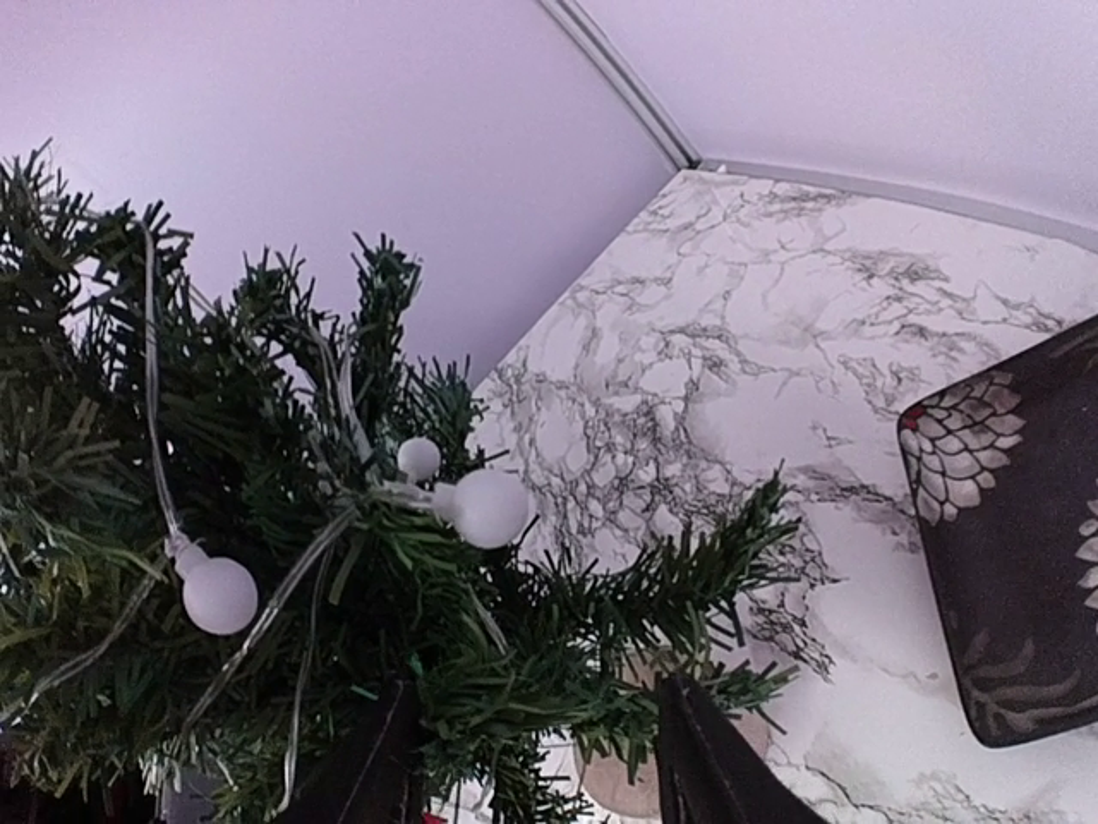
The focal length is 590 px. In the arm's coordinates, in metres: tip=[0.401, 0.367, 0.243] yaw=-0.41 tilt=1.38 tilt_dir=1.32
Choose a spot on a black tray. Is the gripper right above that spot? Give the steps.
Black tray: pixel (1001, 447)
Spot straight below the gripper: (850, 802)
Gap right in the picture ≈ 0.143 m
Gap up in the picture ≈ 0.135 m
Picture right, in the arm's axes = (cos(yaw), sin(yaw)) = (cos(-0.41), sin(-0.41)) = (0.917, -0.399)
Picture up, in the arm's axes = (-sin(yaw), cos(yaw)) = (0.399, 0.917)
Move = gap right × picture right + gap up × picture up = 0.143 × (0.917, -0.399) + 0.135 × (0.399, 0.917) = (0.185, 0.067) m
Target = tip + move = (0.401, 0.367) + (0.185, 0.067) = (0.586, 0.434) m
Length of the move = √(0.185² + 0.067²) = 0.197 m
Lined up (within 0.02 m)? 0.197 ≥ 0.02, so no
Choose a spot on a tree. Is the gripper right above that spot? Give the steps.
Tree: pixel (277, 455)
Spot straight below the gripper: (850, 802)
Gap right in the picture ≈ -0.032 m
Gap up in the picture ≈ 0.046 m
Picture right, in the arm's axes = (cos(yaw), sin(yaw)) = (cos(-0.41), sin(-0.41)) = (0.917, -0.399)
Picture up, in the arm's axes = (-sin(yaw), cos(yaw)) = (0.399, 0.917)
Move = gap right × picture right + gap up × picture up = -0.032 × (0.917, -0.399) + 0.046 × (0.399, 0.917) = (-0.011, 0.055) m
Target = tip + move = (0.401, 0.367) + (-0.011, 0.055) = (0.390, 0.422) m
Length of the move = √((-0.011)² + 0.055²) = 0.056 m
Lined up (within 0.02 m)? 0.056 ≥ 0.02, so no
